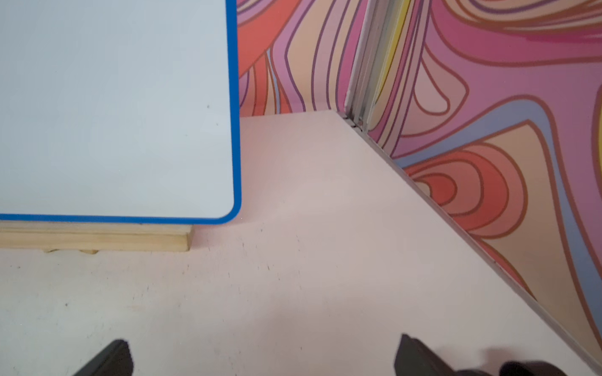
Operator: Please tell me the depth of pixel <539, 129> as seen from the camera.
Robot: 27.3cm.
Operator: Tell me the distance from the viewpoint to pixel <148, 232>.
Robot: 21.3cm.
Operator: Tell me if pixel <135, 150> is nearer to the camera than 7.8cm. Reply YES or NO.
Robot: NO.
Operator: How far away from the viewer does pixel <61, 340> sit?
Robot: 17.0cm.
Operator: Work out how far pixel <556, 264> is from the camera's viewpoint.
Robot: 27.4cm.
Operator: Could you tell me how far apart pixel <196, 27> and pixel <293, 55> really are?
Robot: 31.3cm.
